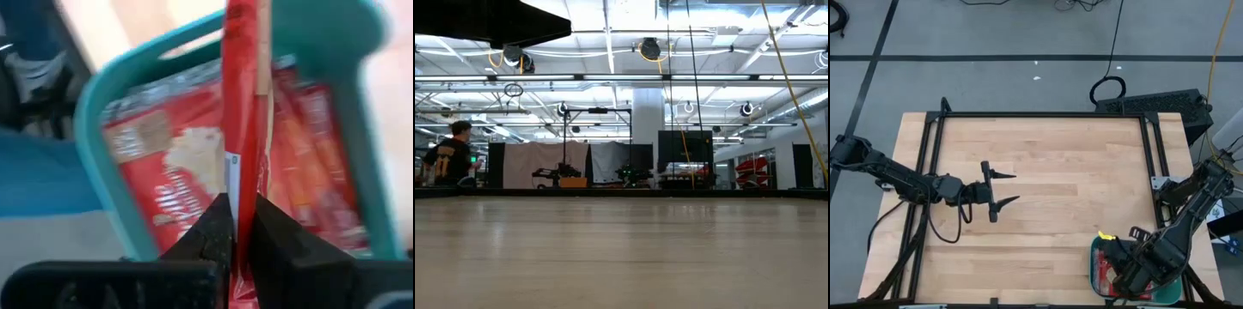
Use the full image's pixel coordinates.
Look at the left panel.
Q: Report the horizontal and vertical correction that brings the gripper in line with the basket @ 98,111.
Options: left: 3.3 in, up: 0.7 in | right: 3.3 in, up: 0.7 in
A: left: 3.3 in, up: 0.7 in
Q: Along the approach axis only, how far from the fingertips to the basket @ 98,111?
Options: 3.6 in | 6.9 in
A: 3.6 in
